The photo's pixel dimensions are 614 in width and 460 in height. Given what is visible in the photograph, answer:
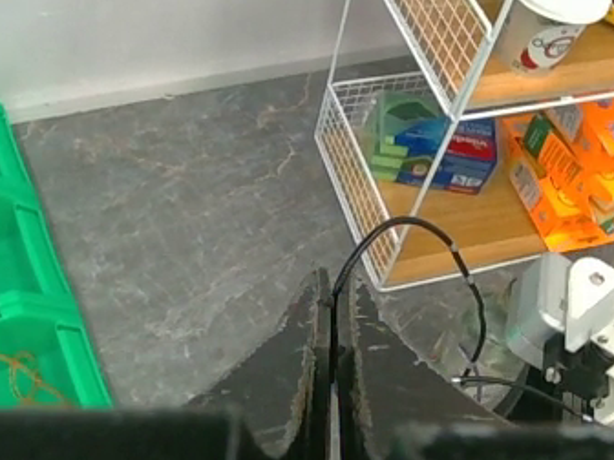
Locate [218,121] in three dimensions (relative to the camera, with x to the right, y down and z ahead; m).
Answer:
(-0.094, -0.117, 0.768)

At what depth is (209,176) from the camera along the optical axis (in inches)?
28.58

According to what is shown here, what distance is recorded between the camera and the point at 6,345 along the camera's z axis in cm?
56.0

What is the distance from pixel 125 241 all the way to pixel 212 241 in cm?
8.0

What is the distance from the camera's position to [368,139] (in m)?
0.71

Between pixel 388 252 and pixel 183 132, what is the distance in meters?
0.26

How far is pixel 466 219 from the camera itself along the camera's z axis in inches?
28.68

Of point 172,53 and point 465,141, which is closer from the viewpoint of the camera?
point 465,141

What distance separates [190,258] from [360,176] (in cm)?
18.8

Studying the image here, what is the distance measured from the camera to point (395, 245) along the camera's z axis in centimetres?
61.6

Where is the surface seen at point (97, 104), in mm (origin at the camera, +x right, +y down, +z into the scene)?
(-219, -132, 757)

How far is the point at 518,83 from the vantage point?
49.5 cm

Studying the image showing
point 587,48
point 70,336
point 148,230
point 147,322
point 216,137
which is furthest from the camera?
point 216,137

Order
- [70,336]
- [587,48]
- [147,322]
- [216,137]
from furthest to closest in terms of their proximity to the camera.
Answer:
[216,137], [147,322], [70,336], [587,48]

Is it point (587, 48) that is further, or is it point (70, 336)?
point (70, 336)

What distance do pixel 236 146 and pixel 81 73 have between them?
17.6cm

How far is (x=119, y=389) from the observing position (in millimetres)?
596

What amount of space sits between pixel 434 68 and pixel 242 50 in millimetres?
351

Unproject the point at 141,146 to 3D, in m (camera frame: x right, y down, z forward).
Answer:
(-0.167, -0.085, 0.734)

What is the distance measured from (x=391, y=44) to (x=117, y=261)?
43.6 centimetres

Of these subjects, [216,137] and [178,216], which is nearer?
[178,216]

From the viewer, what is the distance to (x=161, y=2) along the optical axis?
0.71 metres

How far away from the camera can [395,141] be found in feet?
2.25
